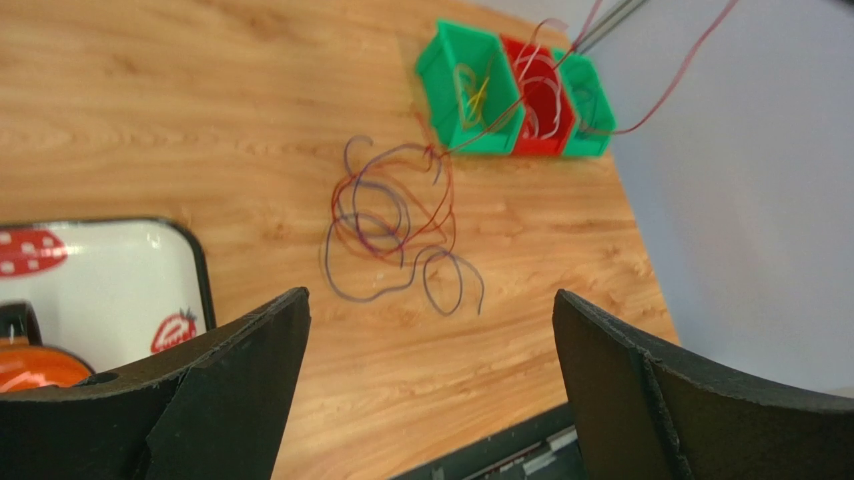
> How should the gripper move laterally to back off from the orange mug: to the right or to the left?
Right.
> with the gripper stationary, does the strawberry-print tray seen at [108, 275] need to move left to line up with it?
No.
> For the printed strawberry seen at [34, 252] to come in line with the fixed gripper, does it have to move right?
Yes.
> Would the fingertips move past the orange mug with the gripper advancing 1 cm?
No.
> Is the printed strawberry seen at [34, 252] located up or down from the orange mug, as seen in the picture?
Up.
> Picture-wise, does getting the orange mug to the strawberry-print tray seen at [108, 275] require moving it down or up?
Up.
